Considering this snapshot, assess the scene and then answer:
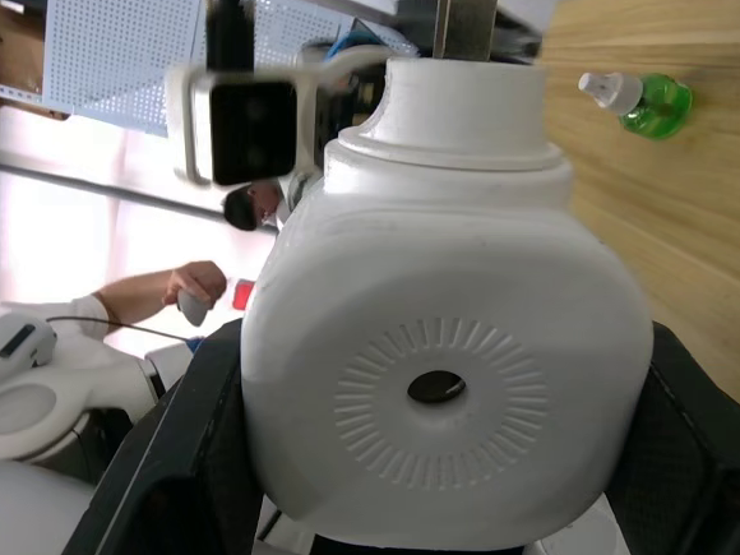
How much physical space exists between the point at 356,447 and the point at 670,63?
44.9 cm

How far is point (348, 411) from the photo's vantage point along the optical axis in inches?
2.75

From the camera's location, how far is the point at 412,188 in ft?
0.213

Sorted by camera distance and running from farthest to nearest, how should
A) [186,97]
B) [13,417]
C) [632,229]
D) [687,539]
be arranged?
[632,229]
[13,417]
[186,97]
[687,539]

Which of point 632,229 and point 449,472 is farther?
point 632,229

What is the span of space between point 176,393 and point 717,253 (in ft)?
1.159

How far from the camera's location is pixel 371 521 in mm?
78

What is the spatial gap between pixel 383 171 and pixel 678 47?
440mm

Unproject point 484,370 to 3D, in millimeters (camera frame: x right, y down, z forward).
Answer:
(16, 13, 68)

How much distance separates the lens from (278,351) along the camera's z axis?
0.213 feet

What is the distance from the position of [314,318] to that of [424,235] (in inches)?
0.68

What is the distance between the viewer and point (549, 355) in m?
0.066

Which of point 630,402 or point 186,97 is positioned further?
point 186,97

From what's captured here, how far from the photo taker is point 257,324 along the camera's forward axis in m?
0.065

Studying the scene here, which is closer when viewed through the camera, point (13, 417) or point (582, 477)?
point (582, 477)

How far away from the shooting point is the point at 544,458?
0.073 meters

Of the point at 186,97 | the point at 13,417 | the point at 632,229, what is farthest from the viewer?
the point at 632,229

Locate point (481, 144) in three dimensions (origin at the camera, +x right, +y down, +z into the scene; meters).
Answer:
(0.015, -0.017, 0.065)

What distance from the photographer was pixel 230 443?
0.224 ft

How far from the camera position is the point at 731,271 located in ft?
0.994

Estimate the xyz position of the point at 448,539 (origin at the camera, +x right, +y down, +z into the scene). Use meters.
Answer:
(0.012, 0.041, 0.079)

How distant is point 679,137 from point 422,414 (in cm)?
39.2

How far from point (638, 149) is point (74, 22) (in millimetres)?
1261
